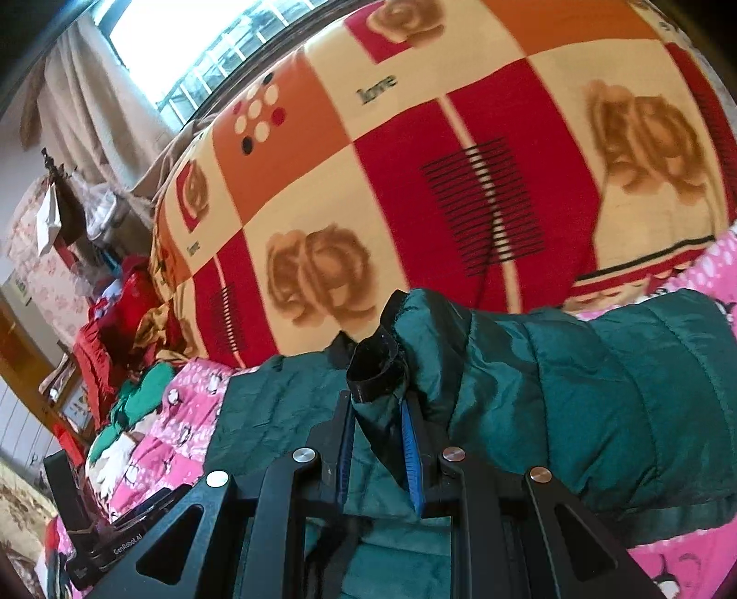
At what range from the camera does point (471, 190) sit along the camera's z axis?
285mm

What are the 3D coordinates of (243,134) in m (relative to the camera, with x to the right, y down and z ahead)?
(-0.211, -0.287, 0.397)

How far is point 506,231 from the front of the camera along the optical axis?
0.909 feet

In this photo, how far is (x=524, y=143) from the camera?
0.245 metres

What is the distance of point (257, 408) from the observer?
1.024 ft

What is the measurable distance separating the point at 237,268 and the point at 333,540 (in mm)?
475

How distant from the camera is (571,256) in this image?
0.804 feet

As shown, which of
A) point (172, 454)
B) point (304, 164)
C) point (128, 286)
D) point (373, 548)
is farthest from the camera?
point (128, 286)

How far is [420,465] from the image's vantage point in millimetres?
68

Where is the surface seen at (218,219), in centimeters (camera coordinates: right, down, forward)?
(-29.3, -16.2, 49.1)

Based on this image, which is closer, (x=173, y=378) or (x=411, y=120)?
(x=411, y=120)

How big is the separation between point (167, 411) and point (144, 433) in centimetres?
9.7

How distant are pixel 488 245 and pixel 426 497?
0.279m

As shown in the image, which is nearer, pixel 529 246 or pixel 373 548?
pixel 373 548

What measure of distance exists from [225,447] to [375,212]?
0.341 metres

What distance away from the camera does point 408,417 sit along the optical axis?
88 mm

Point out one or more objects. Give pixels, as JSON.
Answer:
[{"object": "sleeve cuff", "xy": [375, 368]}]

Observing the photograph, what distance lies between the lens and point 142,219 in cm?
79.8
